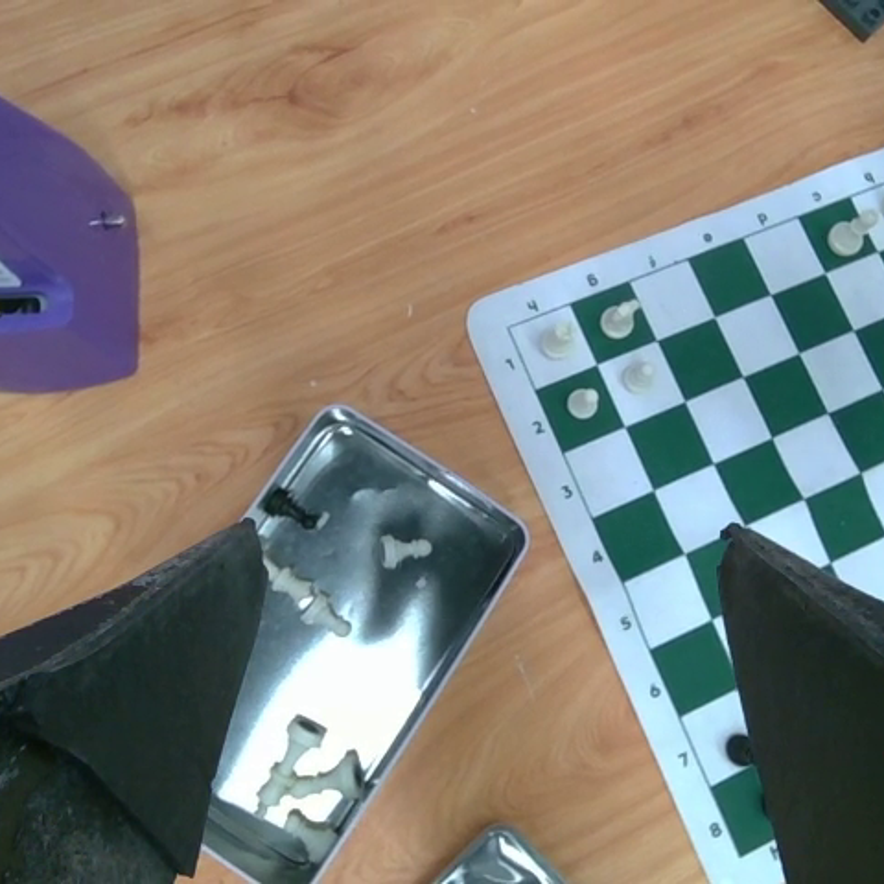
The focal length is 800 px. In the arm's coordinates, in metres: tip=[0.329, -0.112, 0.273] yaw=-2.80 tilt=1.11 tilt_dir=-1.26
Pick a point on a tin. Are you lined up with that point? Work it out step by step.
Tin: at (441, 636)
Where the gripper would land if lowered vertically: (455, 596)
Offset right in the image ≈ -0.007 m
Offset up in the image ≈ -0.021 m
Image right, in the arm's axes = (cos(yaw), sin(yaw)) = (cos(-2.80), sin(-2.80)) = (-0.942, -0.335)
Image up, in the arm's axes = (-sin(yaw), cos(yaw)) = (0.335, -0.942)
Move = offset right * image right + offset up * image up = -0.007 * (-0.942, -0.335) + (-0.021) * (0.335, -0.942) = (0.000, 0.022) m
Goal = tip + move = (0.329, -0.112) + (0.000, 0.022) = (0.329, -0.090) m
Length of the move = sqrt(0.000^2 + 0.022^2) = 0.022 m
Lined up (within 0.02 m)? 0.022 >= 0.02, so no
